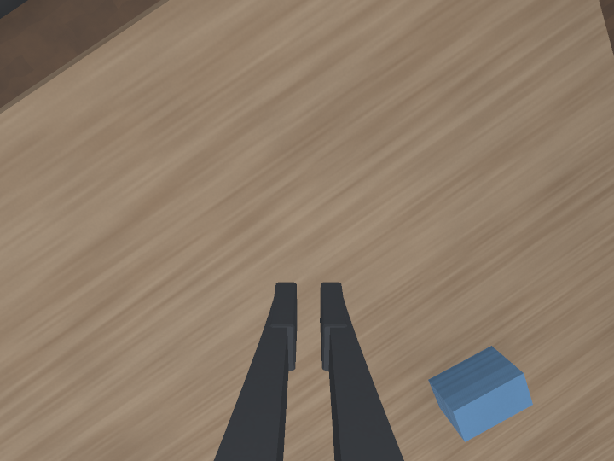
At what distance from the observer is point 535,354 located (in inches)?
7.92

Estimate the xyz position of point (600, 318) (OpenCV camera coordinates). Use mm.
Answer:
(160, 48, 203)

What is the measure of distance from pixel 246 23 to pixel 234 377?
144mm

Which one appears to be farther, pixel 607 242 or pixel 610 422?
pixel 610 422

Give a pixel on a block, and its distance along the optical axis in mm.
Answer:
(481, 393), 172 mm

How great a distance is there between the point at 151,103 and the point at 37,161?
0.144 feet

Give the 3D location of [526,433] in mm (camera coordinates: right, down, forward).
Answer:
(128, 118, 217)

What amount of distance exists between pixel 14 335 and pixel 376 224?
150 millimetres

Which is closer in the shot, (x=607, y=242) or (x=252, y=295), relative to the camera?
(x=252, y=295)

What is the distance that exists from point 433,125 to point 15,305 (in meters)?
0.18

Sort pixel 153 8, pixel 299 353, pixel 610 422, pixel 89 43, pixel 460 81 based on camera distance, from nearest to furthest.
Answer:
pixel 153 8 → pixel 460 81 → pixel 299 353 → pixel 610 422 → pixel 89 43

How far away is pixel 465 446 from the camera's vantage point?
0.21 m

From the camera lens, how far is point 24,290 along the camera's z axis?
0.14 m

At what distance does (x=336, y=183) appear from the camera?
15.3cm

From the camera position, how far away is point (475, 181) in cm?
16.5

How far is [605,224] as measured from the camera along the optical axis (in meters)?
0.19

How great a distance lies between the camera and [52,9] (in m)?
0.65

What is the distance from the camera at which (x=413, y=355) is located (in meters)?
0.18
